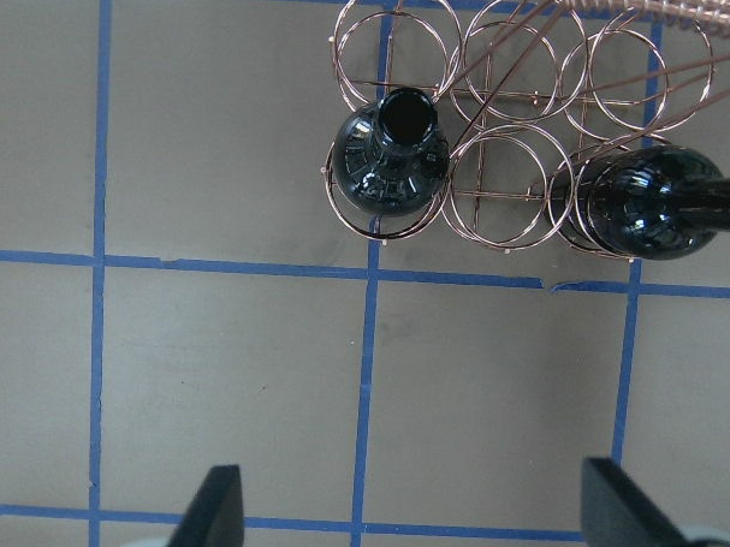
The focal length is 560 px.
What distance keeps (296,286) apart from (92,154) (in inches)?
8.40

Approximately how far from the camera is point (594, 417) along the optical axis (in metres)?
0.514

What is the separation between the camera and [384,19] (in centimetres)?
47.8

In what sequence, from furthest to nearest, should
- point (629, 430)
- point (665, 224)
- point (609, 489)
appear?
point (629, 430), point (665, 224), point (609, 489)

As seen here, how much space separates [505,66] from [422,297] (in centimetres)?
21.6

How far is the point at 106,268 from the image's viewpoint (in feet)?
1.638

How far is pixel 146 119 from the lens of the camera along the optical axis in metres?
0.486

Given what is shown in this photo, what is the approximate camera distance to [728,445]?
51.7 cm

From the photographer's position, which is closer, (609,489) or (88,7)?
(609,489)

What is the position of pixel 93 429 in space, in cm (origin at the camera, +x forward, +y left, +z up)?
(51.5, 25.0, -14.4)

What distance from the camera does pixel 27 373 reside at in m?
0.509

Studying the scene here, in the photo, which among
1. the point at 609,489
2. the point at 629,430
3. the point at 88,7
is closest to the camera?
the point at 609,489

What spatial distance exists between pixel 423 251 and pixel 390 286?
4.4 centimetres

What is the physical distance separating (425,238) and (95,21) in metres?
0.342

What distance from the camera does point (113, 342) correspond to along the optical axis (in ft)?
1.661

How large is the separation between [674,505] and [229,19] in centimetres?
60.2

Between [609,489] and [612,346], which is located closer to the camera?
[609,489]

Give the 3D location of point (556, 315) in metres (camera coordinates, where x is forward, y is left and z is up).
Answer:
(0.504, -0.174, -0.038)

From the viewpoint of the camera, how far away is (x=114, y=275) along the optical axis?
0.500 m

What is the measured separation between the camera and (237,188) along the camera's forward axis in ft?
1.614

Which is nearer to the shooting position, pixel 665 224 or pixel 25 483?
pixel 665 224

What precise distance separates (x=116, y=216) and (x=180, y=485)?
0.830 ft

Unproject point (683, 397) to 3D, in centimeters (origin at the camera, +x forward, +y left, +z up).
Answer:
(51.2, -29.5, -11.5)
